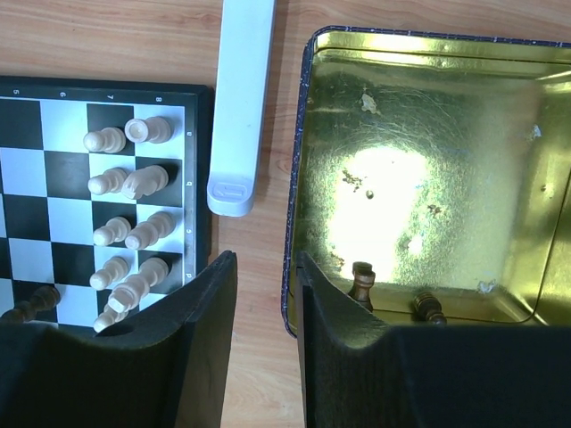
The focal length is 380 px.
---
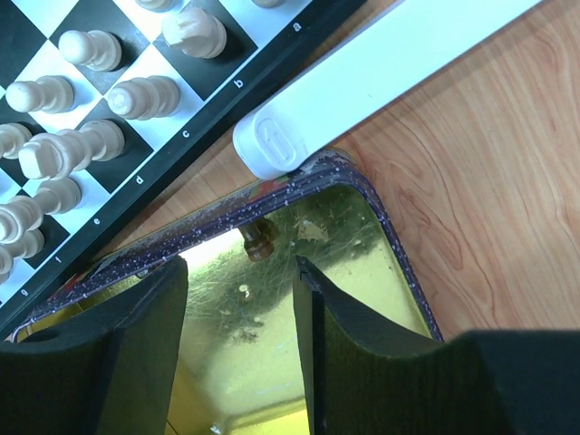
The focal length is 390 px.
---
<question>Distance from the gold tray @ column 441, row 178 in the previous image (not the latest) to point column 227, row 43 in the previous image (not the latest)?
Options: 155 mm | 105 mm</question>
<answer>155 mm</answer>
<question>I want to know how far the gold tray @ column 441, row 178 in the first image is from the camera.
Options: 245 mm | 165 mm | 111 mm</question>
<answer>245 mm</answer>
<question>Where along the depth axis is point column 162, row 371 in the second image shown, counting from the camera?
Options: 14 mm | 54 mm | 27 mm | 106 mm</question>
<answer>106 mm</answer>
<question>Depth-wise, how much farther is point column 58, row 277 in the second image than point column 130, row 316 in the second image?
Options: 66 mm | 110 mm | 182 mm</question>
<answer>110 mm</answer>
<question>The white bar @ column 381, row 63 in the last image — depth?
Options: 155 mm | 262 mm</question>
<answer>155 mm</answer>
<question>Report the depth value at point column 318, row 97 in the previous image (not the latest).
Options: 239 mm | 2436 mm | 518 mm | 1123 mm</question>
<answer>239 mm</answer>
